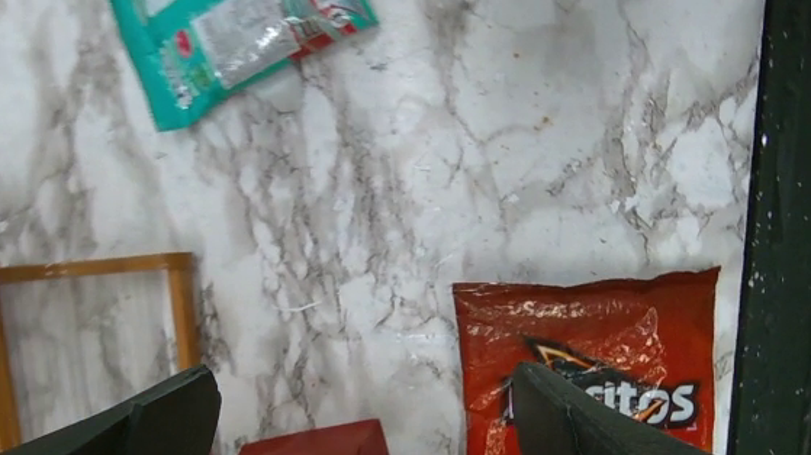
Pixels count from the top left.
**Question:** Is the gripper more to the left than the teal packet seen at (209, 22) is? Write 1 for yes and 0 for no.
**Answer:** 0

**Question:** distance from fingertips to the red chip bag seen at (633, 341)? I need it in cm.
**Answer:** 26.7 cm

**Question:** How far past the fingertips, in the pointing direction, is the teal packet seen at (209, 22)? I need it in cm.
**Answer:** 31.1 cm

